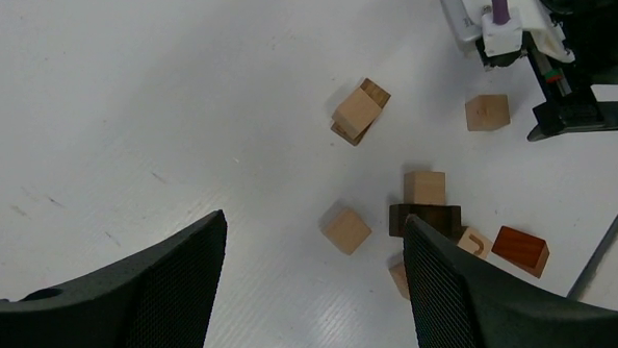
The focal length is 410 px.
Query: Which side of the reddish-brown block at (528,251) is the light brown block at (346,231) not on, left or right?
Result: right
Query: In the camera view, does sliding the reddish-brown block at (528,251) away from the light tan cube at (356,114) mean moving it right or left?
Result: right
